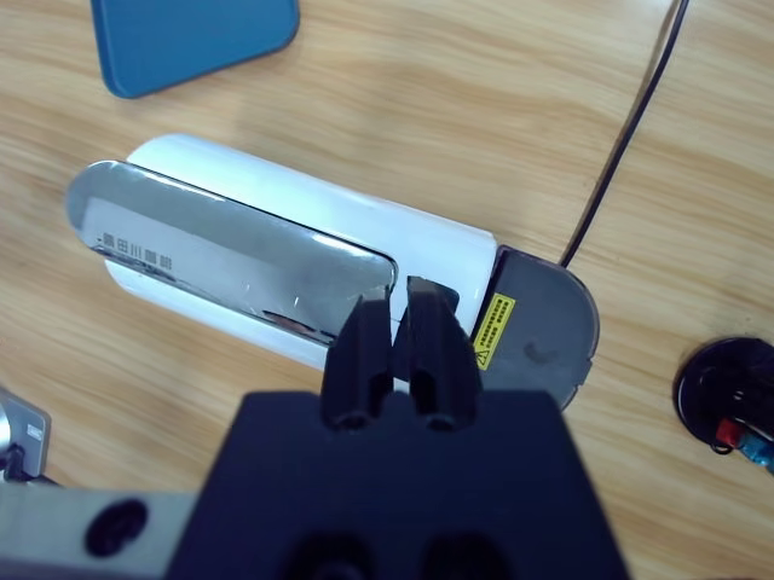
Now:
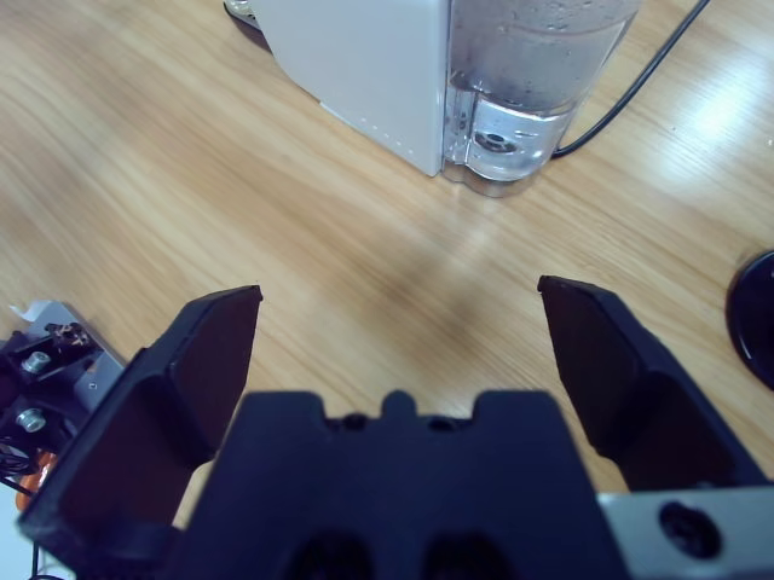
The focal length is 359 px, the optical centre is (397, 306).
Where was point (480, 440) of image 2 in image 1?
on the gripper
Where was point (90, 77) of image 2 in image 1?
[136, 321]
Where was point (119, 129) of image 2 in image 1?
[187, 361]
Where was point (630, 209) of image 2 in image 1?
hidden
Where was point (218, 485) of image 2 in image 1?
on the gripper
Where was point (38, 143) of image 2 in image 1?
[127, 384]
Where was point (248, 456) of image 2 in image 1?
on the gripper
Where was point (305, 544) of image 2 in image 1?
on the gripper
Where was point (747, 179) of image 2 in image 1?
[685, 287]
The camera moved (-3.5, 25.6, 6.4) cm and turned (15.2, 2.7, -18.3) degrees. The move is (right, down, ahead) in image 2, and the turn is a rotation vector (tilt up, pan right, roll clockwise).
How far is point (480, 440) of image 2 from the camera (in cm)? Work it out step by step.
Same point in image 1: it moves with the camera, so can't triangulate
Estimated depth ≈ 5.1 cm
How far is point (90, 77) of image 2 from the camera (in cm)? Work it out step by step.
Same point in image 1: (136, 321)
Lens distortion: too large to triangulate
Estimated depth ≈ 34.9 cm
